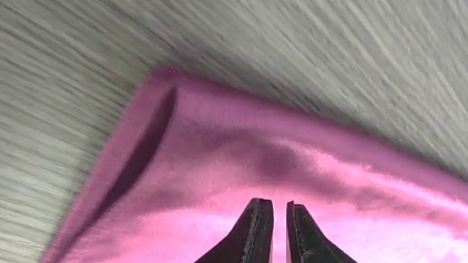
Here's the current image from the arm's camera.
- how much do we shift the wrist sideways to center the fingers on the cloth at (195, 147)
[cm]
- 2.7cm to the left
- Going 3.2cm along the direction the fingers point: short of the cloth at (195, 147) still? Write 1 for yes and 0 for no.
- 0
